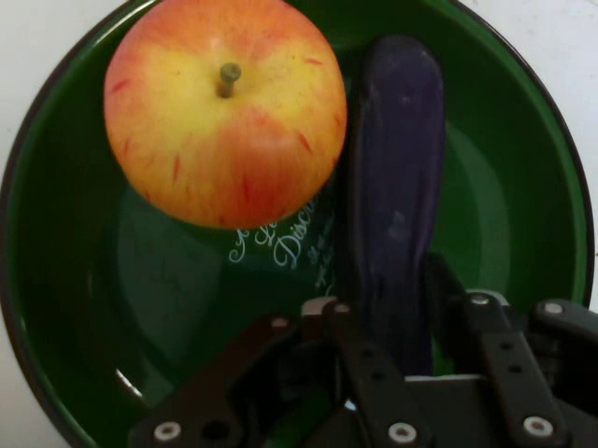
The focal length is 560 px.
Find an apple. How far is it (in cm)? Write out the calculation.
Location: (224, 112)
Edges: (104, 114), (346, 114)
Size in the image = 346 - 104 = 242 px
Real size ~ 7.8 cm
Depth = focal length * real size / size in the image = 560 * 7.8 / 242 = 18.0 cm
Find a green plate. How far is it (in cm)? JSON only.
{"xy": [523, 233], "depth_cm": 23.5}
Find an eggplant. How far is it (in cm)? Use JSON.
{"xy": [393, 168], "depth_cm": 19.9}
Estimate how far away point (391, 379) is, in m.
0.109
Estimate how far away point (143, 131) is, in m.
0.170
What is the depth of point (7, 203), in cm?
21.3
